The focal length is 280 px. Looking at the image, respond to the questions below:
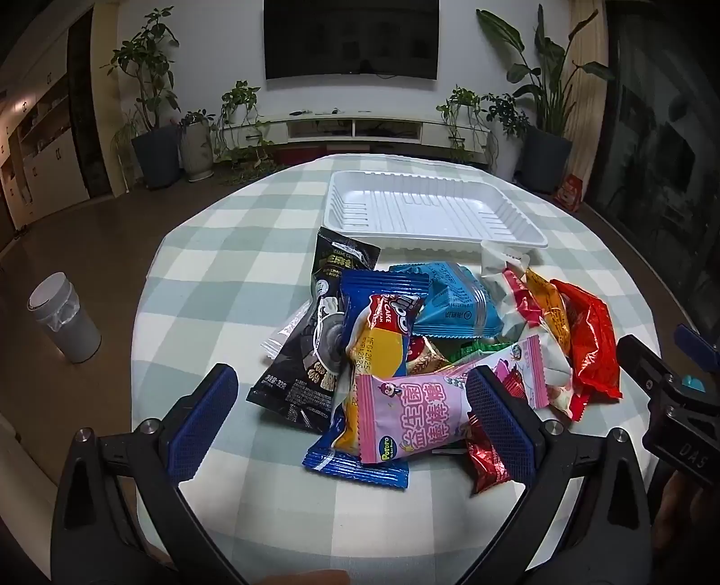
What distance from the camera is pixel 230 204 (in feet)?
1.49

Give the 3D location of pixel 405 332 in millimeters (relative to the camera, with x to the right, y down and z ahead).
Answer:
(36, 28, 190)

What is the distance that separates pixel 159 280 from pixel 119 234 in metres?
1.97

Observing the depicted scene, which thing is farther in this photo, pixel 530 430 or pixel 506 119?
pixel 506 119

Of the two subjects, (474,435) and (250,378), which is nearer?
(474,435)

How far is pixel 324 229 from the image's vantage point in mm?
268

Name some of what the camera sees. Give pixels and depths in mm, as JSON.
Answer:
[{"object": "pink wrapper", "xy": [405, 413], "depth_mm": 149}, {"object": "long black packet", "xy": [314, 338], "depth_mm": 197}, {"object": "light blue packet", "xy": [455, 301], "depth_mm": 209}, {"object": "blue-edged cake packet", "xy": [378, 324], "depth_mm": 181}]

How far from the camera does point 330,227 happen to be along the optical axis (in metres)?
0.33

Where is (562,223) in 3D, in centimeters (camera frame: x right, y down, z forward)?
(42.7, -13.9, 43.5)

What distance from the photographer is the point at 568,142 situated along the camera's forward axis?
5.292 ft

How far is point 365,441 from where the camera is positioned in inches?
5.77

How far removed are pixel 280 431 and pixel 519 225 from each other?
42.1 centimetres

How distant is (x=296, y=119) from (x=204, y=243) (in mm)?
2011

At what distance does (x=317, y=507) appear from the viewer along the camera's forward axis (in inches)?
5.47

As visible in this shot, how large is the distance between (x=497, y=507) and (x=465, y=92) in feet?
8.21

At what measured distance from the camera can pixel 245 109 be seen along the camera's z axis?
1.87 meters

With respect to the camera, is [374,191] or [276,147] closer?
[374,191]

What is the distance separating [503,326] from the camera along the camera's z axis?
0.715 ft
